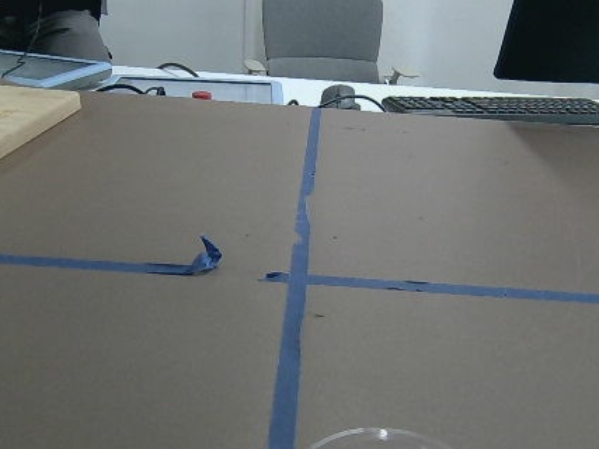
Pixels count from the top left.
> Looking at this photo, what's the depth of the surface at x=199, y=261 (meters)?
Its depth is about 0.361 m.
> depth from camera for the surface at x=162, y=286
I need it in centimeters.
33.9 cm or so.
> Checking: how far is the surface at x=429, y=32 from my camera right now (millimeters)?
About 2551 mm from the camera.
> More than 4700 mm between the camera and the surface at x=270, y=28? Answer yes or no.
No.
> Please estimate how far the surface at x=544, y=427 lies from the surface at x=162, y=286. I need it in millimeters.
About 196 mm apart.
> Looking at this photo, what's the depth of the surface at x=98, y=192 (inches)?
The camera is 17.9 in from the surface at x=98, y=192.
